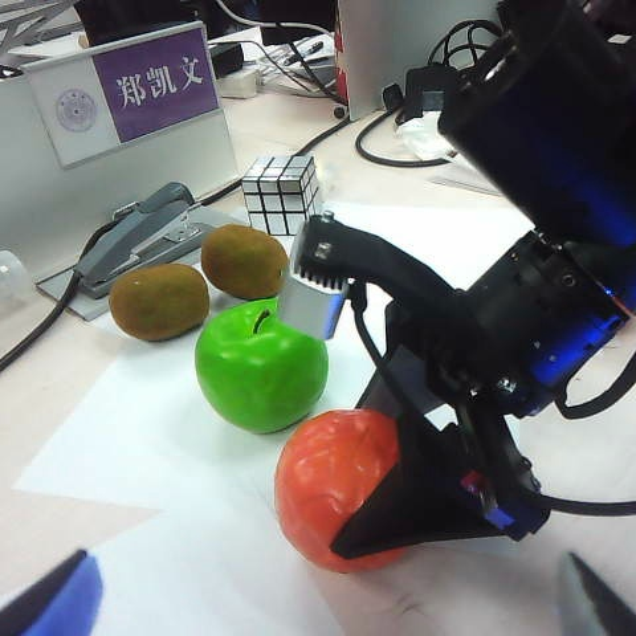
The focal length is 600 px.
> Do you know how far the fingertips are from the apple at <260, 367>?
Distance is 10.0 inches.
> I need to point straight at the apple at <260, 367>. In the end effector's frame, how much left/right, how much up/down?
The gripper should go 2.4 inches left and 4.3 inches down.
